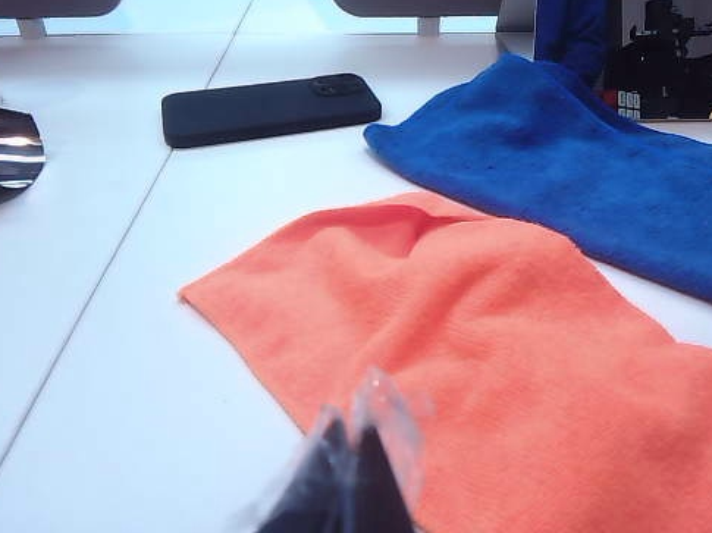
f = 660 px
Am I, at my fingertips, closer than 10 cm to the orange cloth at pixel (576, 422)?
no

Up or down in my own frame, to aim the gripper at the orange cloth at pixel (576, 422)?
down

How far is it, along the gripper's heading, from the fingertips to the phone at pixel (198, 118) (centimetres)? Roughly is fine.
39

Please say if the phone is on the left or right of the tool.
left

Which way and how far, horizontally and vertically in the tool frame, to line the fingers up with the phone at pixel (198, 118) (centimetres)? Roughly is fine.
16 to the left / 12 down

